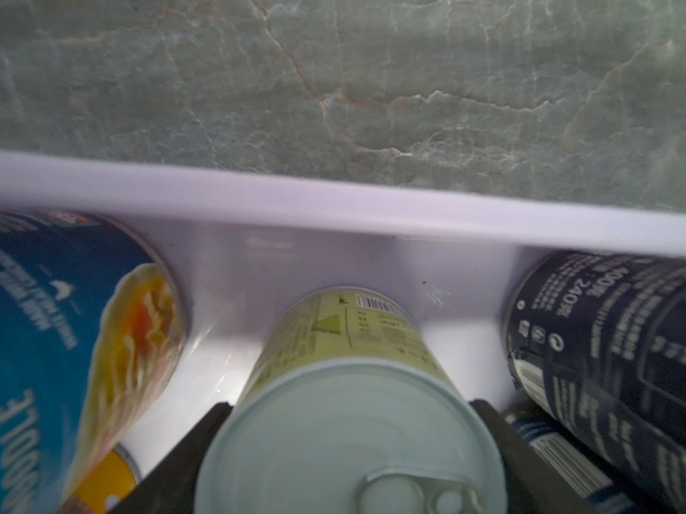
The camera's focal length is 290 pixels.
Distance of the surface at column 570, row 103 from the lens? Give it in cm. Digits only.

12.4

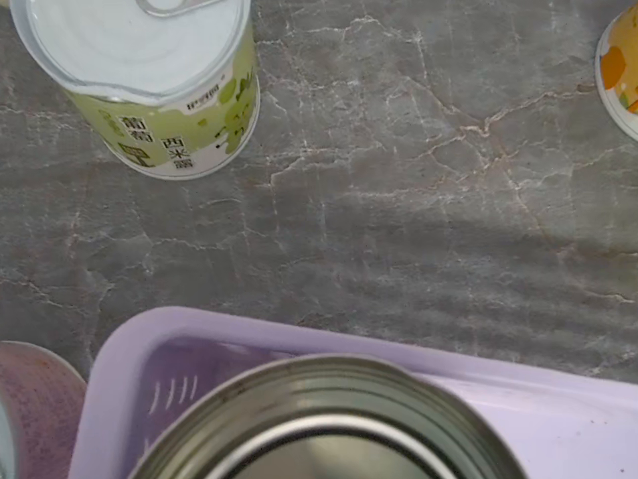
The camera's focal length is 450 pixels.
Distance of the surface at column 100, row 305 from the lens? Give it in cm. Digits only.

19.1

